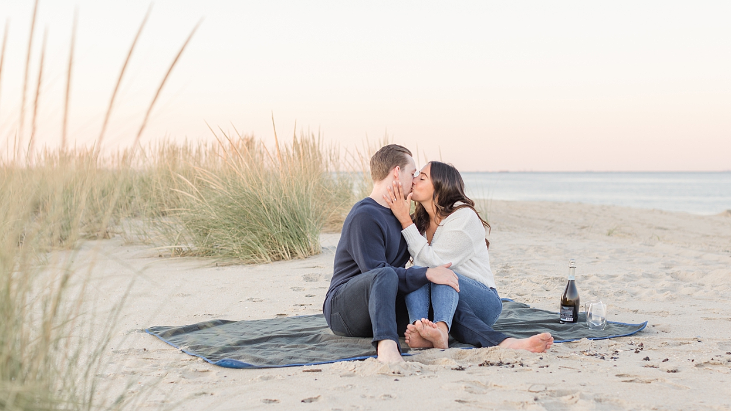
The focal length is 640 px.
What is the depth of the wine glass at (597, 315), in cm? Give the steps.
Endpoints: (597, 300), (597, 329)
Real size ~ 18.3 cm
Size in pixels = 329 - 300 = 29 px
Depth = focal length * real size / size in pixels = 640 * 18.3 / 29 = 403.9 cm
